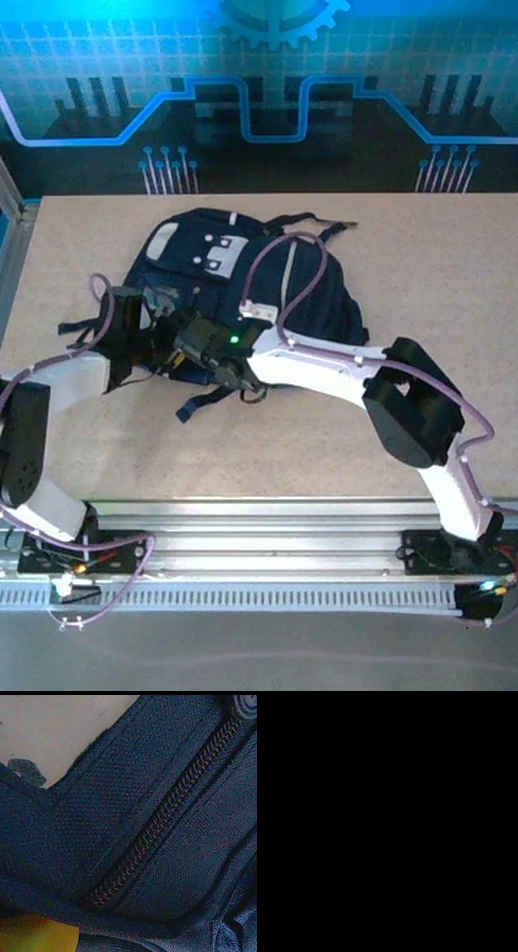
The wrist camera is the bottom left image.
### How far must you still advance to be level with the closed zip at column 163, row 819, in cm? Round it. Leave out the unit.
1

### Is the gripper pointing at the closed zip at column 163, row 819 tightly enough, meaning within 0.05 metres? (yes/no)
Yes.

